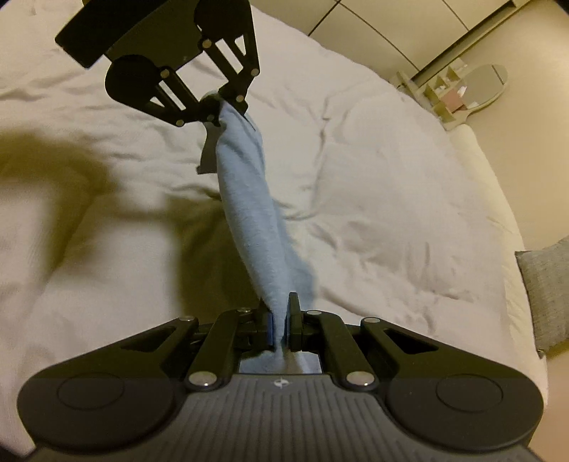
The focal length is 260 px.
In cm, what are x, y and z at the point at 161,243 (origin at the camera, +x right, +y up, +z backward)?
(-12.8, 0.0, -26.8)

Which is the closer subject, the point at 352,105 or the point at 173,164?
the point at 173,164

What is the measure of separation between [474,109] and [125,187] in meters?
2.08

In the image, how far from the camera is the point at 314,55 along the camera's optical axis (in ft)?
2.48

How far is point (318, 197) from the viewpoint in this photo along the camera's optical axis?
1.505 ft

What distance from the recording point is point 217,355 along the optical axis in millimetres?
67

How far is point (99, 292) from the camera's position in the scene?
8.05 inches

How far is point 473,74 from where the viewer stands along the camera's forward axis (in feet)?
4.42

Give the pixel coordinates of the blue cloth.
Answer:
[249, 213]

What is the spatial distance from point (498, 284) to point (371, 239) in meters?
0.63

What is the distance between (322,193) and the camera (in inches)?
18.32

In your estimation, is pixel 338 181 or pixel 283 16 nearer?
pixel 338 181

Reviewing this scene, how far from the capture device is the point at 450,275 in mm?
562

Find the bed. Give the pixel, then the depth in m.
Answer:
[391, 178], 0.549 m

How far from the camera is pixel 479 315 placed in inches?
21.56

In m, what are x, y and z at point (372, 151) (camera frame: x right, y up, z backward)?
(0.219, 0.218, -0.578)

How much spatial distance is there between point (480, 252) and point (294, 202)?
2.233ft

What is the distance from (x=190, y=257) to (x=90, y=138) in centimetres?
21.2
